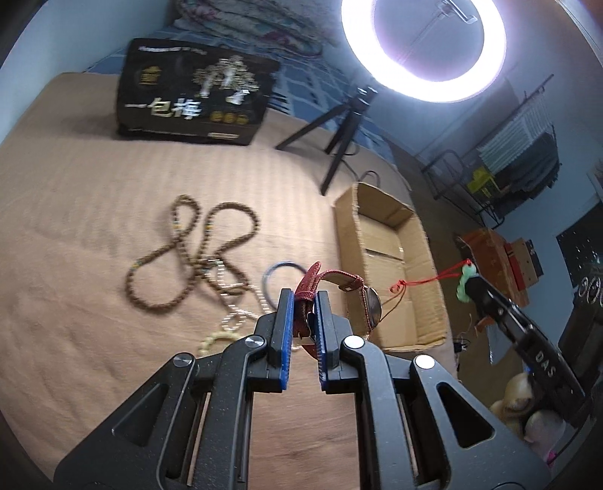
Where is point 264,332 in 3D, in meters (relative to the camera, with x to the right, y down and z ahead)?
(-0.015, 0.039, 0.089)

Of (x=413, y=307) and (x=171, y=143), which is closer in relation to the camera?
(x=171, y=143)

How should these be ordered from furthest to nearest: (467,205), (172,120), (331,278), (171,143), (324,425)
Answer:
1. (467,205)
2. (171,143)
3. (172,120)
4. (324,425)
5. (331,278)

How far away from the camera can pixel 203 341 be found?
0.651 feet

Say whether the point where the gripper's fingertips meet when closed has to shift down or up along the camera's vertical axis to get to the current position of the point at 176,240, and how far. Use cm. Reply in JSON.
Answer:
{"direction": "up", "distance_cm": 3.2}

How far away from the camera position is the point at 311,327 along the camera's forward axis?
0.371 feet

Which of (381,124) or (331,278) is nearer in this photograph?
(331,278)

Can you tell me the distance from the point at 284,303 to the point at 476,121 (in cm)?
247.5

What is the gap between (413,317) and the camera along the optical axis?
14.00 inches

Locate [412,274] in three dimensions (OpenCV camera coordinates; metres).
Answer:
(0.204, 0.069, 0.393)

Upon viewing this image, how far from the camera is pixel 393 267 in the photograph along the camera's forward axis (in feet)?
1.293

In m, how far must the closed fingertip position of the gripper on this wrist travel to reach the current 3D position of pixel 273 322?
0.038

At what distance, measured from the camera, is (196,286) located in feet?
0.736

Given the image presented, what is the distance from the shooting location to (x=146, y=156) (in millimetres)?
260

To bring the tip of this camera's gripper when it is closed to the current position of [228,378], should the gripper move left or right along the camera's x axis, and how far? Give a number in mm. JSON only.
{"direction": "left", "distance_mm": 22}

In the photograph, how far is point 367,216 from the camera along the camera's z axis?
1.393 feet

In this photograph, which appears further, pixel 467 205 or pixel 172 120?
pixel 467 205

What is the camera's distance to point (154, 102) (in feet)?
0.754

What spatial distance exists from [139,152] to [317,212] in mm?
296

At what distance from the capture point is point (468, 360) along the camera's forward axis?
0.934 metres

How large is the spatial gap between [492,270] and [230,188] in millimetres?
1712

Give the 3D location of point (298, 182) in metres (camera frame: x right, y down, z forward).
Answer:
(-0.006, -0.094, 0.390)

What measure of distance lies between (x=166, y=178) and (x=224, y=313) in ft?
0.621

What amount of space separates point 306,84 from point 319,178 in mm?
533

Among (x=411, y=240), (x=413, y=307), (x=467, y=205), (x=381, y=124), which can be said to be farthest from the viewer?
(x=467, y=205)

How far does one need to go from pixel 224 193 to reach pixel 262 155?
0.119 metres

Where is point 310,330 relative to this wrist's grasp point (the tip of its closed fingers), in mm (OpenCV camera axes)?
(4, 13, -17)
